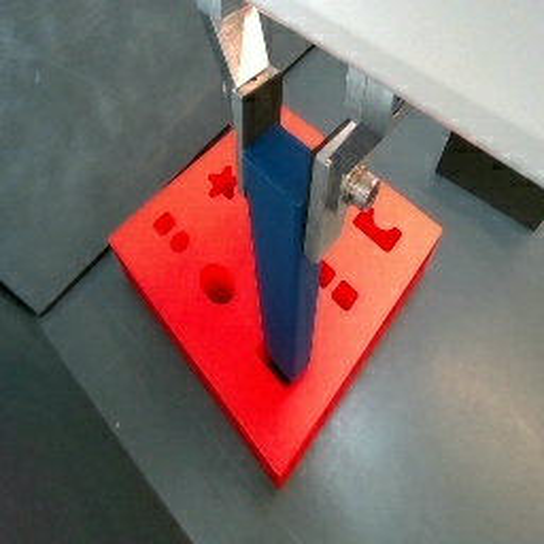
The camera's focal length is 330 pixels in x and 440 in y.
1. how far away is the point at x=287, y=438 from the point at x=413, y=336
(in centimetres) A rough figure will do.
Just about 16 centimetres.
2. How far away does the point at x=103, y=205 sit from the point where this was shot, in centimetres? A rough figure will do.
Depth: 37 centimetres.
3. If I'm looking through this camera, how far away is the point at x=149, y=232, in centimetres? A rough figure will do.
About 32 centimetres from the camera.
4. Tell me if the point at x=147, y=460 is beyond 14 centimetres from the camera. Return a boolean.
True
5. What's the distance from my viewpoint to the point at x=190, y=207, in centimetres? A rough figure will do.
That's 33 centimetres.
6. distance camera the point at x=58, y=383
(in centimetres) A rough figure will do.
It's roughly 28 centimetres from the lens.
